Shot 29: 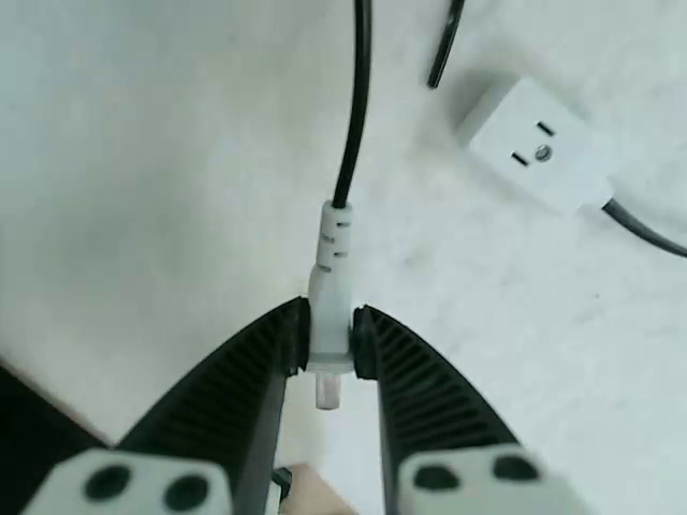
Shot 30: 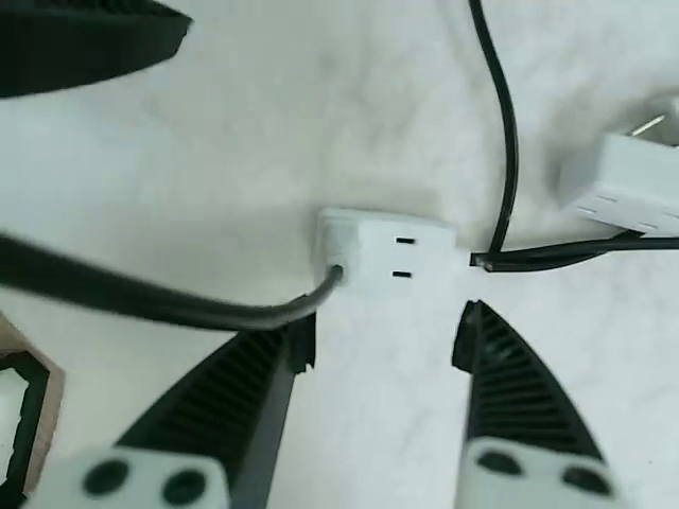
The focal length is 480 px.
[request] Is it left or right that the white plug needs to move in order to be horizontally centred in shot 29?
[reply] left
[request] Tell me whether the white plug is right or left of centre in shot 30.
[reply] right
